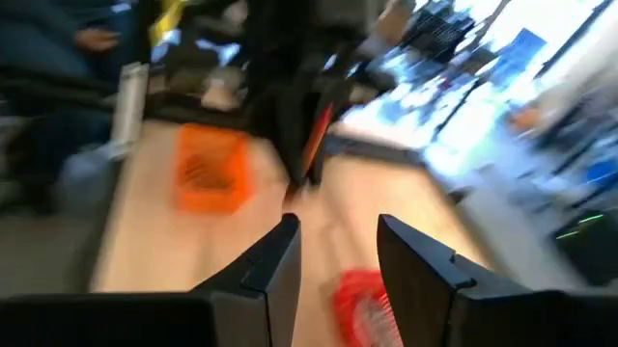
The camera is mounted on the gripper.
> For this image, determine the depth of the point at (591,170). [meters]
Its depth is about 3.508 m.
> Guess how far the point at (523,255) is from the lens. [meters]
Maybe 2.507 m.
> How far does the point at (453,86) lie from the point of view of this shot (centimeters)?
369.5 cm from the camera.
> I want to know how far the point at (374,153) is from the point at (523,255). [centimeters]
They're about 237.2 cm apart.
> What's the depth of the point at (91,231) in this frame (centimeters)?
Approximately 39.7 cm.
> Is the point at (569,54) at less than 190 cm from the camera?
No
